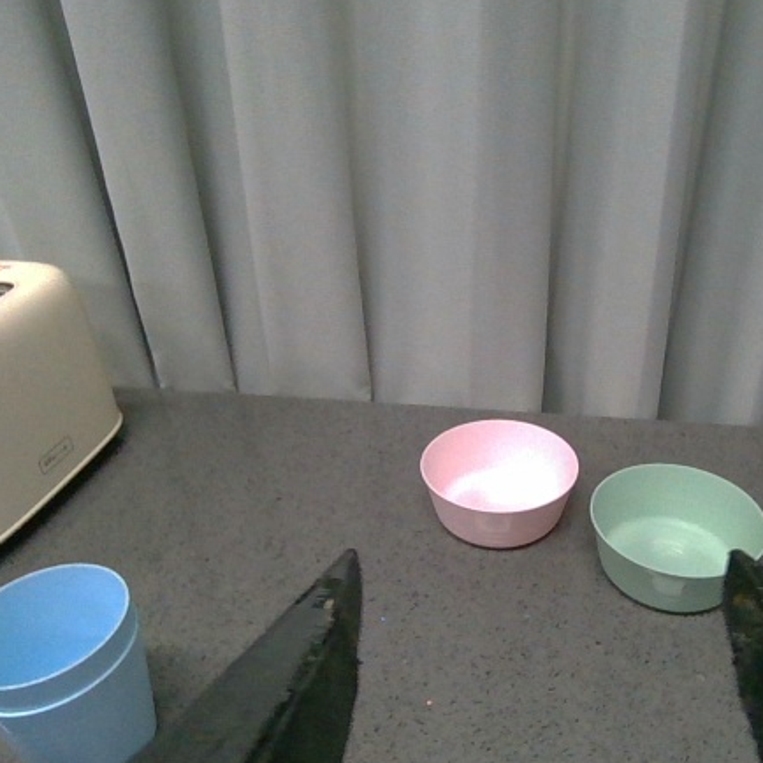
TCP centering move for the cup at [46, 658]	Left: 23.2 cm and down: 22.5 cm.
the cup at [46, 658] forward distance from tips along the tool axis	17.4 cm.
